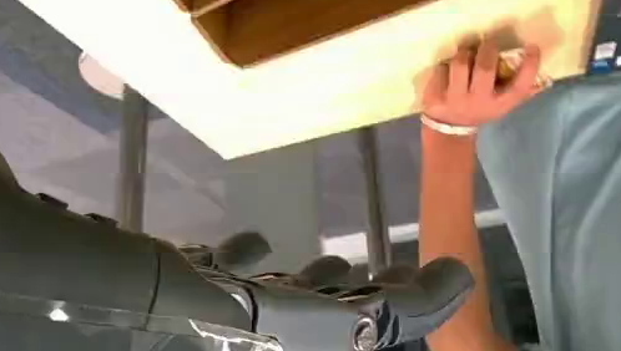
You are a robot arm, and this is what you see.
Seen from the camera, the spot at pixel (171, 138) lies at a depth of 2.2 meters.
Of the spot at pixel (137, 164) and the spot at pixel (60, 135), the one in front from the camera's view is the spot at pixel (137, 164).
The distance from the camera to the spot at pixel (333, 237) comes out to 3.4 meters.
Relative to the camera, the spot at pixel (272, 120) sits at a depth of 0.6 meters.
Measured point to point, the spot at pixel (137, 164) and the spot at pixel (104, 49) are 1.1 meters apart.
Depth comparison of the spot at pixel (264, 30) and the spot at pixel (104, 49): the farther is the spot at pixel (104, 49).
